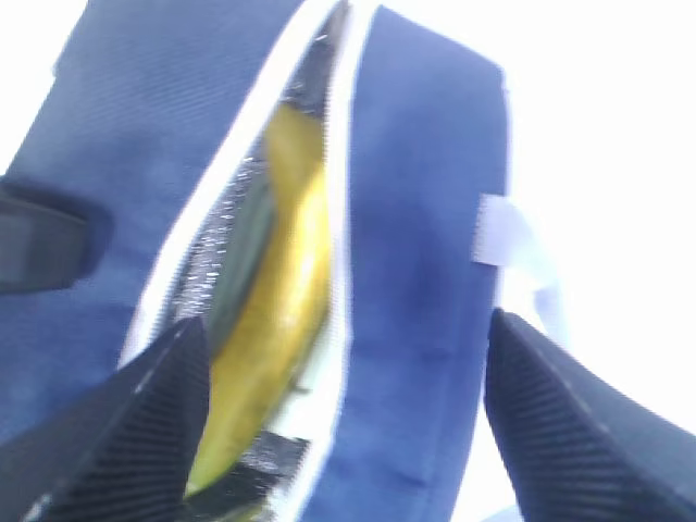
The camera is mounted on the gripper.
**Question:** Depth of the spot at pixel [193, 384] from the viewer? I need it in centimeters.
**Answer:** about 10.9 cm

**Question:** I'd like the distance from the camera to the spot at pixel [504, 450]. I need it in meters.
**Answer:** about 0.109 m

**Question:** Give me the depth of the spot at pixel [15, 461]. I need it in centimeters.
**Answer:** about 6.8 cm

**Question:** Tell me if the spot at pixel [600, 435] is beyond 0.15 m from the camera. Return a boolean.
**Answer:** false

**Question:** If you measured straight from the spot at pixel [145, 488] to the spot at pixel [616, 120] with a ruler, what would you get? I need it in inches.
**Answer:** about 13.7 in

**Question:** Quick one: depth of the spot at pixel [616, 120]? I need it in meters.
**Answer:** about 0.343 m

